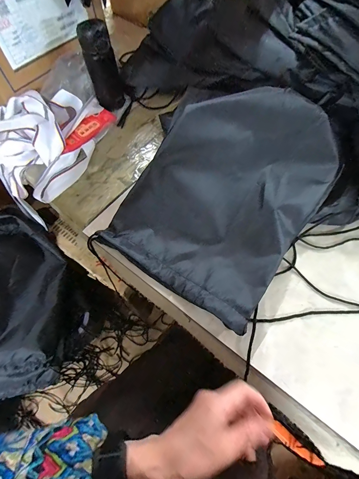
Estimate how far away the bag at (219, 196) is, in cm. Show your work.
Edges: (296, 93), (167, 289)
Real size ≈ 37.4 cm
Size in the image = √((296 − 167)² + (289 − 93)²) = 235 px
Focal length ≈ 250 px
Distance from the camera = focal length × real size / size in the image = 250 × 37.4 / 235 = 39.8 cm
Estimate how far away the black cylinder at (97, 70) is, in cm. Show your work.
Edges: (88, 19), (115, 111)
Real size ≈ 20.8 cm
Size in the image = √((115 − 88)² + (111 − 19)²) = 96 px
Distance from the camera = focal length × real size / size in the image = 250 × 20.8 / 96 = 54.2 cm
